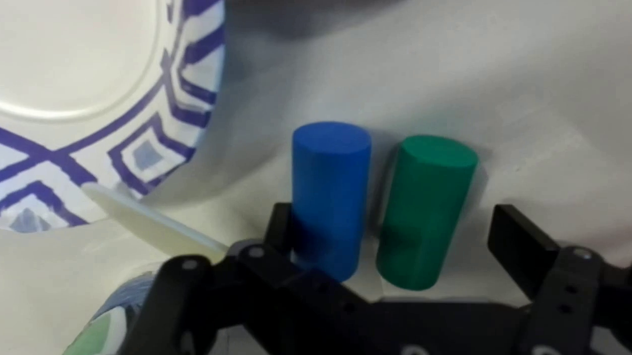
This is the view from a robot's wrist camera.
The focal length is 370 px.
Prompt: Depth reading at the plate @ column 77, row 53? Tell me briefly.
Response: That's 13.4 centimeters.

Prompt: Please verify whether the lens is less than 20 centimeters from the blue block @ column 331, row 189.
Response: yes

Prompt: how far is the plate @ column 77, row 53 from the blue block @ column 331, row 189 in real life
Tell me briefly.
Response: I'd say 10.4 centimeters.

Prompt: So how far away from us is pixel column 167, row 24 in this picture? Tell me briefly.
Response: Somewhere near 12.7 centimeters.

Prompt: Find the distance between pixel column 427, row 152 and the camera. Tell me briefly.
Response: About 14.0 centimeters from the camera.

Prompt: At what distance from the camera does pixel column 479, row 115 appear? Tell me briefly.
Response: Looks like 14.8 centimeters.

